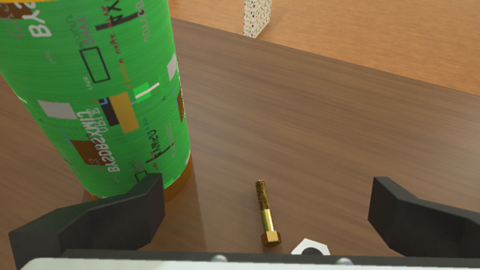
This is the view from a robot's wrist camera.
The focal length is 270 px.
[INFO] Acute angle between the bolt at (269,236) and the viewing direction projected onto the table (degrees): 9
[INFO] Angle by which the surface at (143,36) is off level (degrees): 90
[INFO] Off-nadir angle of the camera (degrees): 42
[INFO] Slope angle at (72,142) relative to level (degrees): 90
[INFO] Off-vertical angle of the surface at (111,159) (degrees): 0
